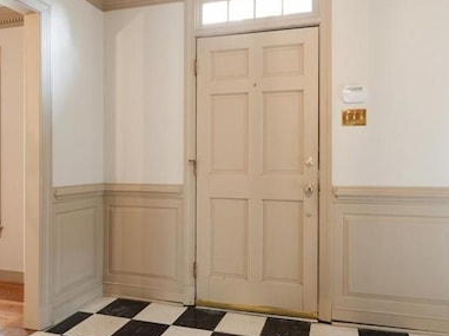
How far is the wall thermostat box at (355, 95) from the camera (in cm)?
239.8
